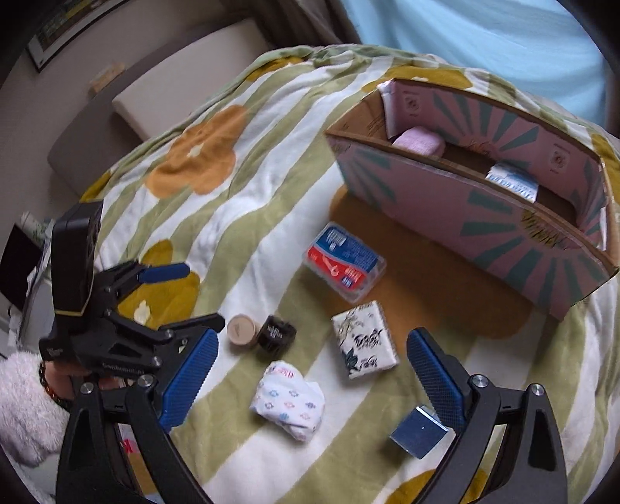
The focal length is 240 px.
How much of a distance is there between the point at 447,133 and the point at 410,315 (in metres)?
0.27

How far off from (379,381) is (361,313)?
7.1 centimetres

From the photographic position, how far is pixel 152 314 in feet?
1.07

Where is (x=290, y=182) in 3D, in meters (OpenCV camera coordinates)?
(-0.032, -0.136, 0.374)

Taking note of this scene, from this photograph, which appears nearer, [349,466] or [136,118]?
[349,466]

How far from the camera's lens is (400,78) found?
0.809 feet

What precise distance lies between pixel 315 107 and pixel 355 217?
30.0 centimetres

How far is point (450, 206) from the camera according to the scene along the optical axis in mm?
180

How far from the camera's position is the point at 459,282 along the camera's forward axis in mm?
203

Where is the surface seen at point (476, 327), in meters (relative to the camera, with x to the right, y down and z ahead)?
(0.157, 0.059, 0.179)

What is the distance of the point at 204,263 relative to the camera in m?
0.35

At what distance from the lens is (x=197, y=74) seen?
1.809 feet

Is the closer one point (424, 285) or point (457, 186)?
point (457, 186)

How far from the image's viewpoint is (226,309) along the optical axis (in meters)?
0.29

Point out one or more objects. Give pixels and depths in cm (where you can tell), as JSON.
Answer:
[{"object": "pink soft roll", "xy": [419, 142], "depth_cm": 26.1}, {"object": "small shiny blue cube", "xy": [419, 432], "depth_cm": 13.8}, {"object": "white floral-print soft pack", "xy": [289, 399], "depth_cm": 18.8}, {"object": "white-blue packet", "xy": [512, 182]}]

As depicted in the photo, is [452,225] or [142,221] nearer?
[452,225]

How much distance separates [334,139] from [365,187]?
0.223 ft

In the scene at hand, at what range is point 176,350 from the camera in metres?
0.14
